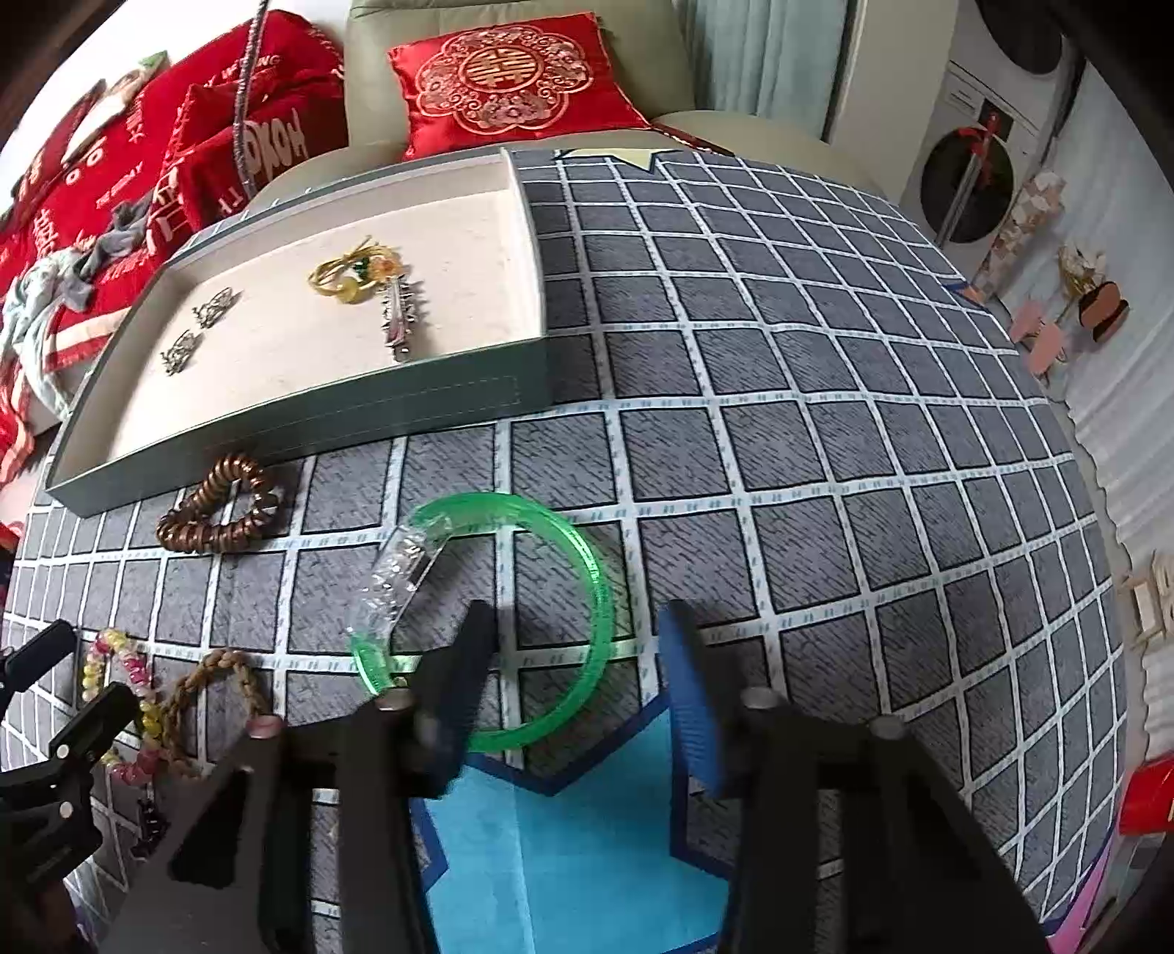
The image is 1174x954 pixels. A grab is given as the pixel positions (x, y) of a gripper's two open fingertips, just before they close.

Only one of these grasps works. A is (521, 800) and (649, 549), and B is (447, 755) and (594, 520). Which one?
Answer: B

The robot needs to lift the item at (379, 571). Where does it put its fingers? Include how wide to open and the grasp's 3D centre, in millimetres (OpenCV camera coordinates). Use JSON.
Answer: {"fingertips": [[368, 715], [595, 522]], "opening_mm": 90, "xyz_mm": [-27, 34, 124]}

